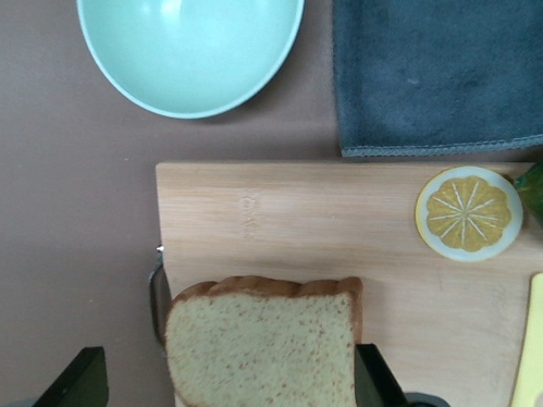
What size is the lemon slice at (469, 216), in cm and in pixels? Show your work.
Real size ≈ 5.9 cm
Edges: (469, 165), (469, 261)
Size in pixels = 261 - 165 = 96 px
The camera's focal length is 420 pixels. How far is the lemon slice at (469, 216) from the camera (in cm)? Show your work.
Depth = focal length × real size / size in pixels = 420 × 5.9 / 96 = 25.8 cm
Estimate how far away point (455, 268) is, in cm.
25.9
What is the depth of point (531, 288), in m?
0.25
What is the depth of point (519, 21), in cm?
23.0
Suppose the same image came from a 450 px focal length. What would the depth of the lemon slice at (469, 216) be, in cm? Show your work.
Depth = focal length × real size / size in pixels = 450 × 5.9 / 96 = 27.7 cm
